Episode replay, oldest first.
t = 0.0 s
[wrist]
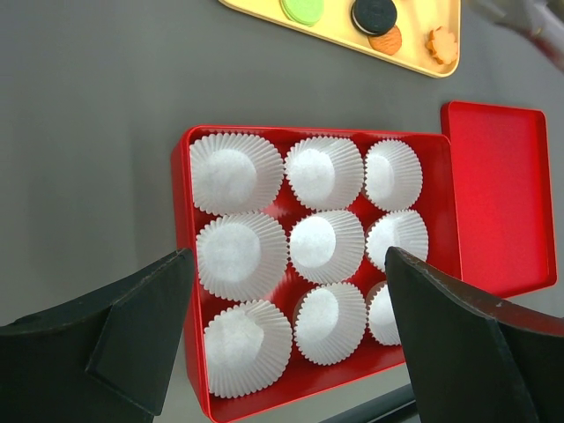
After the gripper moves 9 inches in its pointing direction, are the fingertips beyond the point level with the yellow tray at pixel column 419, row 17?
No.
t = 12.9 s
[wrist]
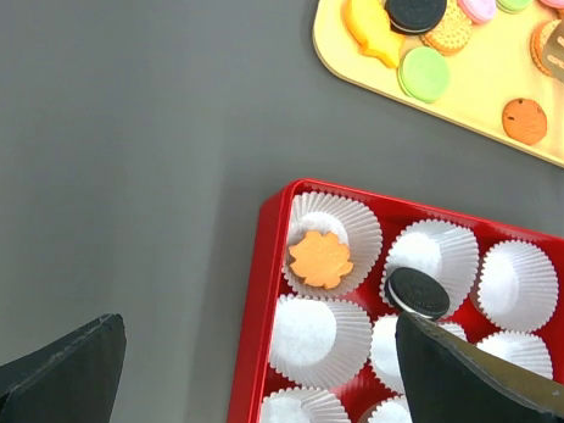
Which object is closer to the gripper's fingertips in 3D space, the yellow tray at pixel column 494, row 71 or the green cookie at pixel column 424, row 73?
The green cookie.
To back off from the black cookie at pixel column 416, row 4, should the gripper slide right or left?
Left.
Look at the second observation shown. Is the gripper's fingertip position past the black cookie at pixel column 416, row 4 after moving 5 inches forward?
No.
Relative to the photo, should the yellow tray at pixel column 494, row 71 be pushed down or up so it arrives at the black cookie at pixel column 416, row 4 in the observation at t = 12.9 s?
Up.
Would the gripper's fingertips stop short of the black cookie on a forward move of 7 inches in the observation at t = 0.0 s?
Yes.
